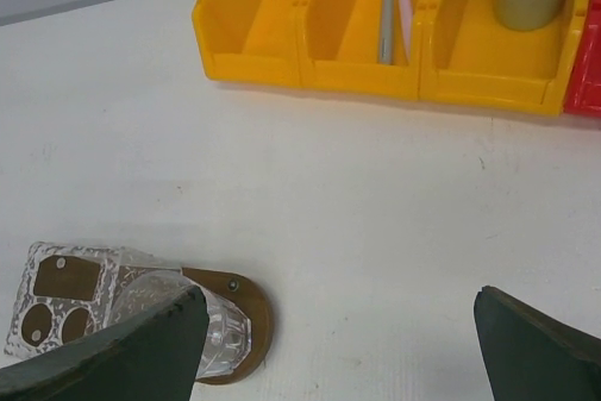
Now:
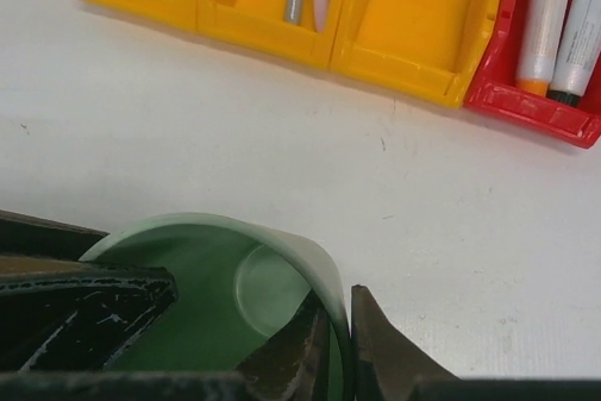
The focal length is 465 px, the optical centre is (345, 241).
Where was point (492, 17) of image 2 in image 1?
[581, 12]
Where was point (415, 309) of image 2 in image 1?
hidden
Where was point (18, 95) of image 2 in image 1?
[174, 164]
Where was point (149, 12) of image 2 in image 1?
[264, 79]
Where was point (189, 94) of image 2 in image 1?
[300, 142]
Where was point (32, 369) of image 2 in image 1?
moved
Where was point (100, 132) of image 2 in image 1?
[231, 185]
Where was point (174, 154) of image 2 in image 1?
[288, 196]
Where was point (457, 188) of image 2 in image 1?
[568, 199]
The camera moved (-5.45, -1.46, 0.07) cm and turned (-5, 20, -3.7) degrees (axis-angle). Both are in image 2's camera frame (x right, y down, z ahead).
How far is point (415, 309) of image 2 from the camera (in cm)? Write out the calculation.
Match in image 1: hidden, so can't triangulate
Depth ≈ 39.3 cm
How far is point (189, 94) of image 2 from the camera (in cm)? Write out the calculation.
Match in image 1: (300, 142)
Lens distortion: small
Without the rotation = (300, 142) rotated by (5, -20, 3.7) degrees = (129, 77)
Parallax in x = 129 − 189 = -60 px
Pixels from centre = 129 − 345 = -216 px
Depth = (focal length × move right − pixels from centre × move ahead) ÷ parallax = (465 × (-5.45) − (-216) × 0.07) ÷ (-60) = (-2534.25 − (-15.12)) ÷ (-60) = -2519.13 ÷ (-60) = 42.0 cm
